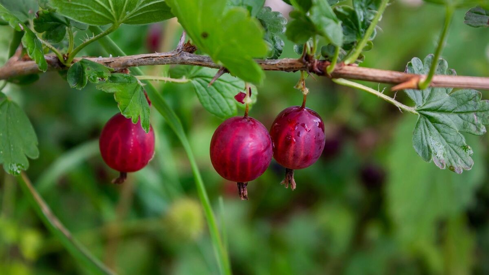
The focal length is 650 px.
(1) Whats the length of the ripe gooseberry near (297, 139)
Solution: Approximately 0.023 metres
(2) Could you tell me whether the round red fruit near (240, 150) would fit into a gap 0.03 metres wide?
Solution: Yes
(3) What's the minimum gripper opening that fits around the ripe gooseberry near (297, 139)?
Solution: Approximately 0.014 metres
